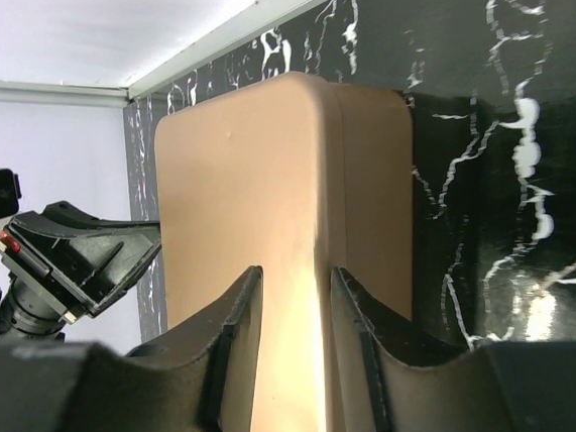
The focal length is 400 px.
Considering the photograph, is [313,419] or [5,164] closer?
[313,419]

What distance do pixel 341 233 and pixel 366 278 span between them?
2.8cm

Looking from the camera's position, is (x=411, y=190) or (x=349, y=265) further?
(x=411, y=190)

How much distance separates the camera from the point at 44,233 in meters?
0.318

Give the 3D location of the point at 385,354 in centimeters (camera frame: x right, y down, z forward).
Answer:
(1.7, 2.4, 6.8)

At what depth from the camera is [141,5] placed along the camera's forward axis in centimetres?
34.6

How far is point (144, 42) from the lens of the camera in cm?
45.6

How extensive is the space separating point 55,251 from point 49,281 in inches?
0.98

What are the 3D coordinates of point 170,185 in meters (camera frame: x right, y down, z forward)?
(-0.078, -0.021, 0.268)

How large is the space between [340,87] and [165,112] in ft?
1.267

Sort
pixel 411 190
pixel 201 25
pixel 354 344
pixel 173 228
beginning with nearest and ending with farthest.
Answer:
pixel 354 344 < pixel 411 190 < pixel 173 228 < pixel 201 25

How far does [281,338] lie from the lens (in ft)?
0.569

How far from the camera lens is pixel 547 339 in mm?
142

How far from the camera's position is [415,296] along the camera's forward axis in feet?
0.631

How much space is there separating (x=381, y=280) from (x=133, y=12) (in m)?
0.337

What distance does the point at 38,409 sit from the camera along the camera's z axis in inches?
1.23

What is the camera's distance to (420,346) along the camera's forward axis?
2.86 inches

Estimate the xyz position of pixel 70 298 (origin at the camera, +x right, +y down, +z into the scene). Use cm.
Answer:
(-17.7, 6.7, 32.3)

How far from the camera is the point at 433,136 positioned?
0.177 meters

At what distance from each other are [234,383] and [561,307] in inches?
4.80

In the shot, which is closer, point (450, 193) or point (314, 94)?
point (314, 94)

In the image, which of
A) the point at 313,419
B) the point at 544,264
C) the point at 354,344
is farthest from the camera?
the point at 313,419

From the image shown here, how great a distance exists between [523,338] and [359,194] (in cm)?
8.5
